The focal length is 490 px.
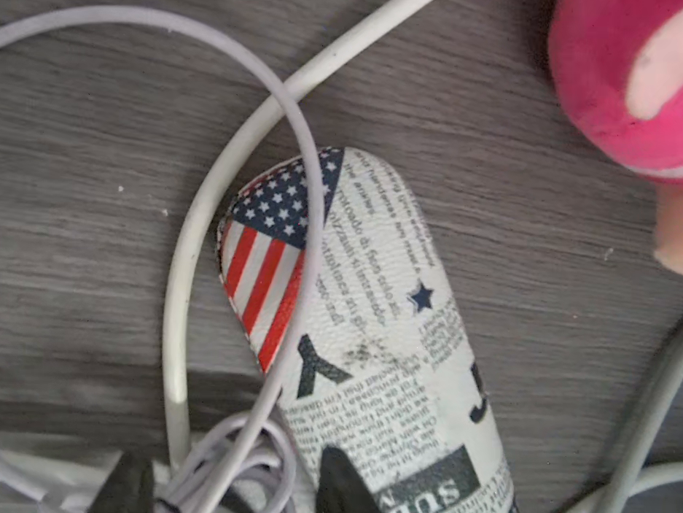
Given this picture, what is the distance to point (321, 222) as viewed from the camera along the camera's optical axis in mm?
128

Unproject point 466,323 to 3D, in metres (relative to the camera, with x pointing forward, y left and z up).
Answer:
(0.203, -0.044, -0.022)

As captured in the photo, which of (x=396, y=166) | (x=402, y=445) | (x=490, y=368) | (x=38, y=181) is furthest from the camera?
(x=490, y=368)

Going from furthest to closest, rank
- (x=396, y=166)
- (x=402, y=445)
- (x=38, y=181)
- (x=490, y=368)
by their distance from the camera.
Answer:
1. (x=490, y=368)
2. (x=396, y=166)
3. (x=402, y=445)
4. (x=38, y=181)

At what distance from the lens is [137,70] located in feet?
0.419

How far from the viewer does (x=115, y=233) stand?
133 mm

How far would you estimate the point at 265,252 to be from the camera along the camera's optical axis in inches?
5.14

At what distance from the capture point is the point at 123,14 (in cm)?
12.2

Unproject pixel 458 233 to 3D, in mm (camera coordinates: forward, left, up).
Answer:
(193, -40, 9)

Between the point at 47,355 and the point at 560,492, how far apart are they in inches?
8.46

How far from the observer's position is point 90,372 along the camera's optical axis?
0.451 feet

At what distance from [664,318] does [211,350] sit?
0.203 meters

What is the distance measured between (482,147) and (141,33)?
0.412 feet

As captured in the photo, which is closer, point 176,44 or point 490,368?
point 176,44

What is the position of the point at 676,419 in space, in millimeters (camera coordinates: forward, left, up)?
(272, -145, -67)

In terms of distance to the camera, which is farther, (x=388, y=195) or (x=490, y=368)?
(x=490, y=368)

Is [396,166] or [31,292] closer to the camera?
[31,292]

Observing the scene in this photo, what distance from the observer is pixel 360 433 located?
0.139 metres

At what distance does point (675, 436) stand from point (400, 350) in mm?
193

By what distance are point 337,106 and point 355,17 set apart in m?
0.027

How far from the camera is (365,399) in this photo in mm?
138

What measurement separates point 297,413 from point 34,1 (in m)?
0.127

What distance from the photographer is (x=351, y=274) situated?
133 mm
